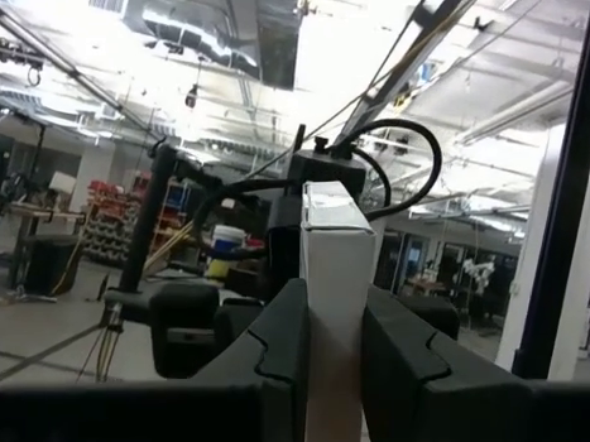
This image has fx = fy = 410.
the depth at the point at (562, 409)?
Close to 3.5 cm.
Which of the two, the point at (327, 406) or the point at (447, 211), is further from the camera?
The point at (447, 211) is further away.
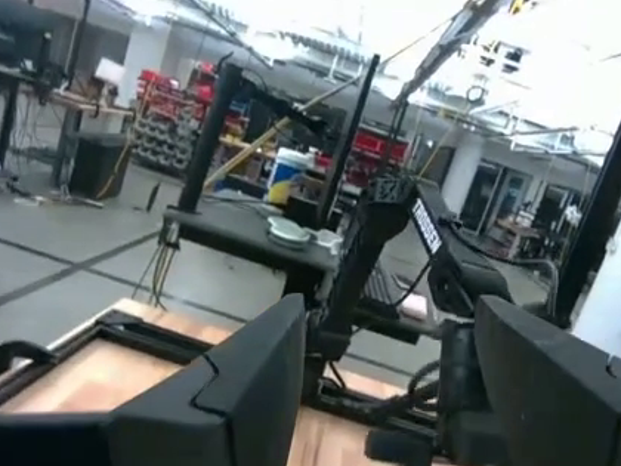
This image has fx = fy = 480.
the depth at the point at (515, 127)?
Close to 433.4 cm.
Which of the two, the point at (161, 153) or the point at (377, 409), is further from the camera?
The point at (161, 153) is further away.
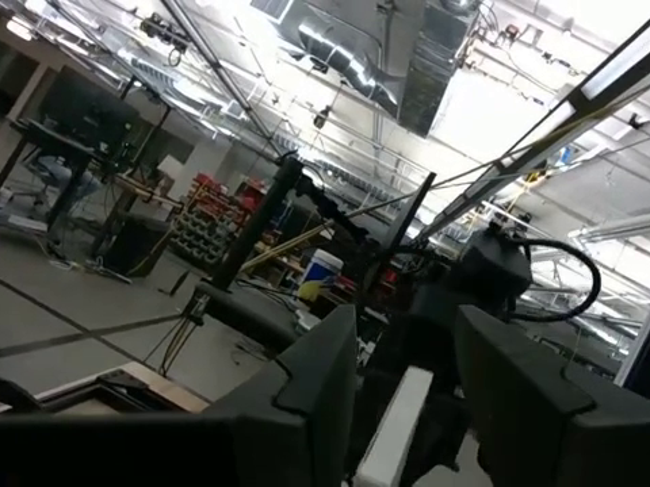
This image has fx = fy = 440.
the depth at the point at (639, 134)?
Close to 270.5 cm.
Which of the two, the point at (217, 111) or the point at (138, 236), is further from the camera?
The point at (217, 111) is further away.
